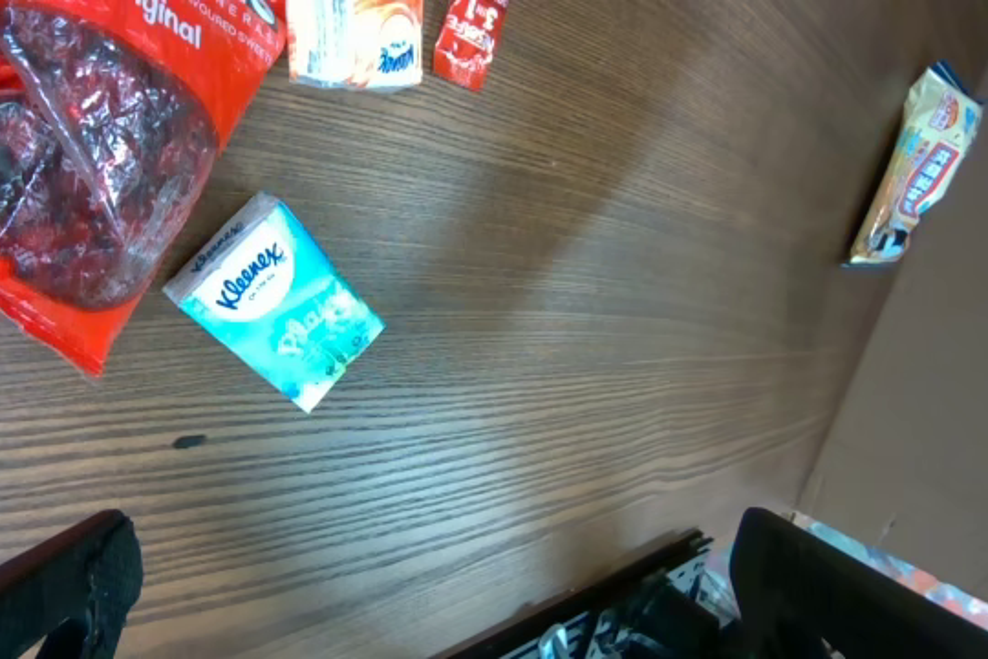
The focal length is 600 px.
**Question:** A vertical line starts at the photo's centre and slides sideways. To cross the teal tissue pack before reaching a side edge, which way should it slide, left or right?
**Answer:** left

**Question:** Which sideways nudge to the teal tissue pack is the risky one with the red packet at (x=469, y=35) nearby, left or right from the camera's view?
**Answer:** right

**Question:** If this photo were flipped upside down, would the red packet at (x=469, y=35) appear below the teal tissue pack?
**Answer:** yes

